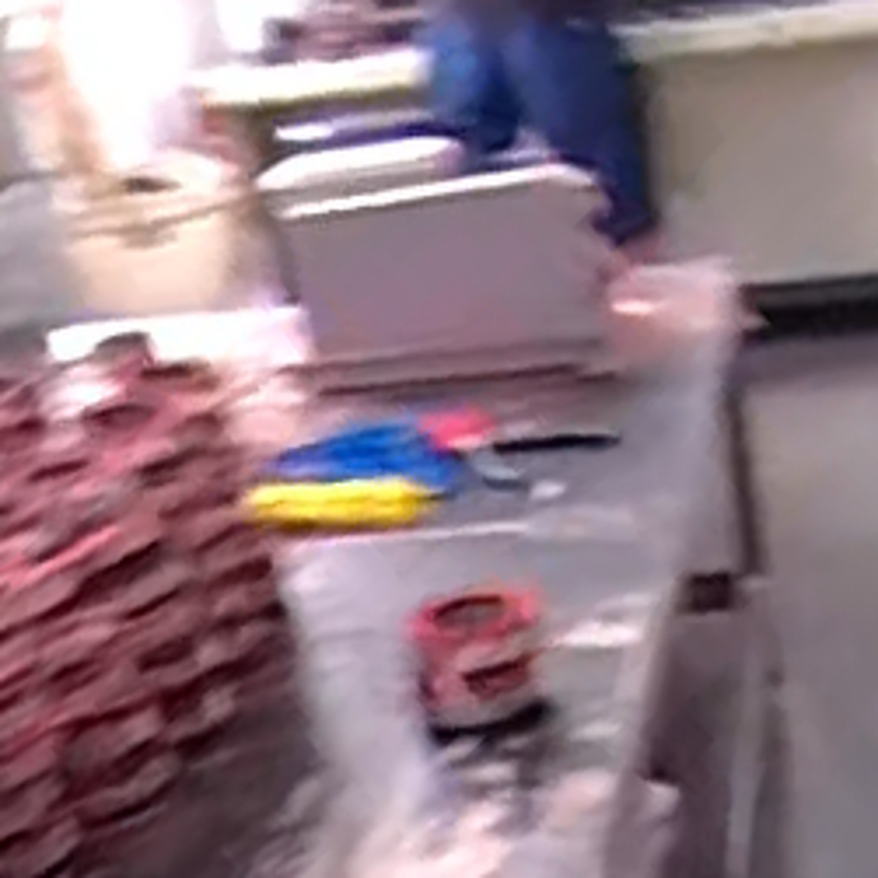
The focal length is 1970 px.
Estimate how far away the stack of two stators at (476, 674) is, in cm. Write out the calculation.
Endpoints: (476, 589), (476, 734)
Actual size ≈ 9.1 cm
Size in pixels = 734 - 589 = 145 px
Depth = focal length × actual size / size in pixels = 1970 × 9.1 / 145 = 123.6 cm
